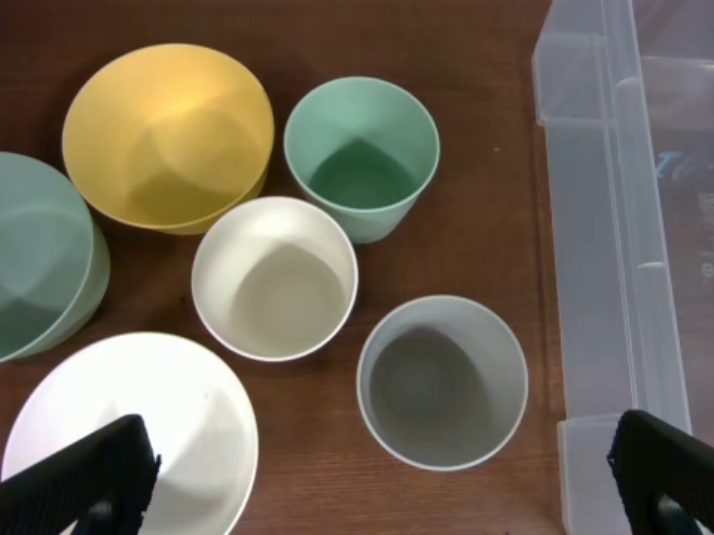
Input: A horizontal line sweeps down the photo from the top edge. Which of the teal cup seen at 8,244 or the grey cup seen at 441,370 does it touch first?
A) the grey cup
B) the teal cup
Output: B
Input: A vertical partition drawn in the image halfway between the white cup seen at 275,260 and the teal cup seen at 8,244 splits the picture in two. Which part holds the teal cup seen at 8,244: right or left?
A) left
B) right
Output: A
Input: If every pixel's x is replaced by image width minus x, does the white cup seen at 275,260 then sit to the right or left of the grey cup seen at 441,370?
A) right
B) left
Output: A
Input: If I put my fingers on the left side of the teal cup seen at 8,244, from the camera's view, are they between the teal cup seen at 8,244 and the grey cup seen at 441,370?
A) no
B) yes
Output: A
